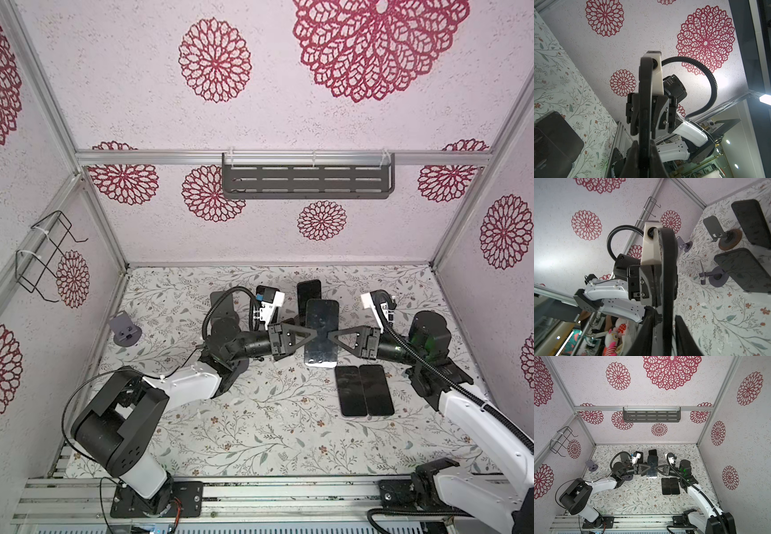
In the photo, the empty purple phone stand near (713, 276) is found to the right of the gripper.
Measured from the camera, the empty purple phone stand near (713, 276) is 400mm away.
